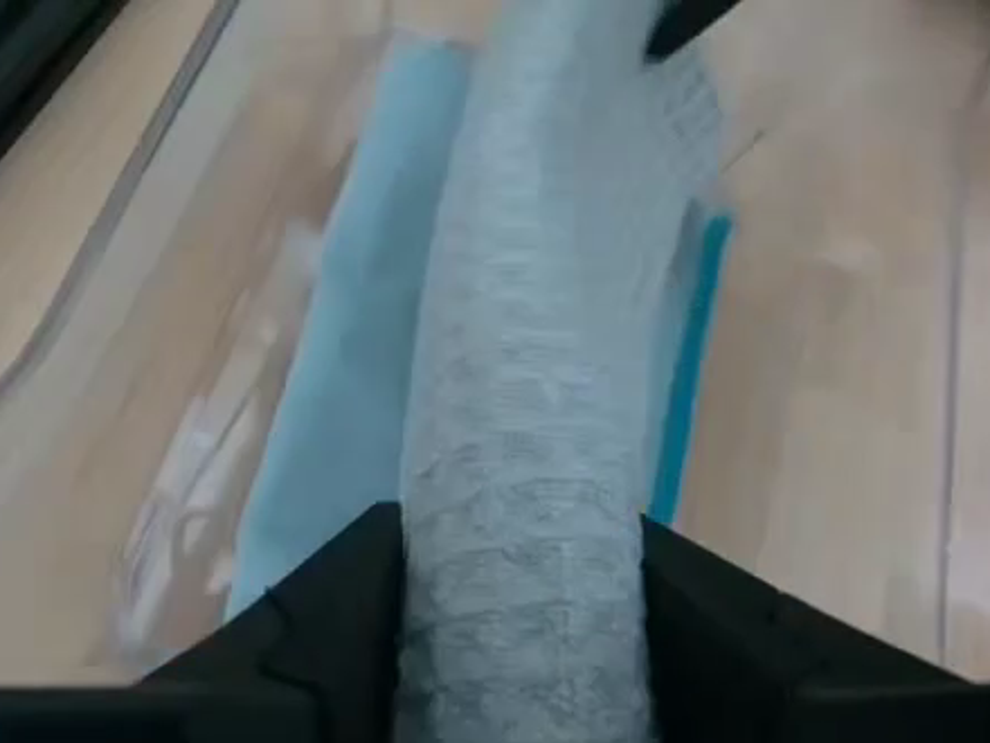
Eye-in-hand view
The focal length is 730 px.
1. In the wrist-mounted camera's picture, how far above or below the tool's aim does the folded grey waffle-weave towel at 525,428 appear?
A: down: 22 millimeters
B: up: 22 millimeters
B
